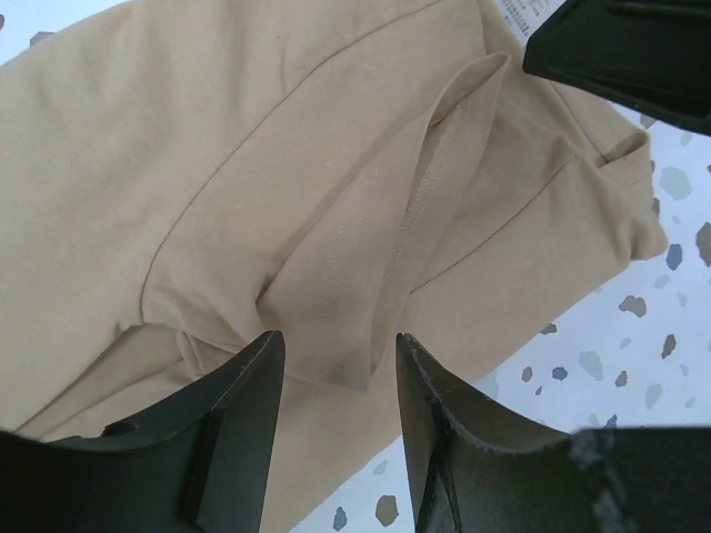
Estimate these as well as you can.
dist the surface at [572, 193] to the surface at [67, 294] - 24 cm
more distant: the surface at [451, 382] or the surface at [251, 136] - The surface at [251, 136]
sensor-to-surface at [572, 193] distance - 23 cm
which nearer the surface at [513, 370] or the surface at [3, 181] - The surface at [3, 181]
the surface at [67, 294] distance from viewpoint - 18 cm
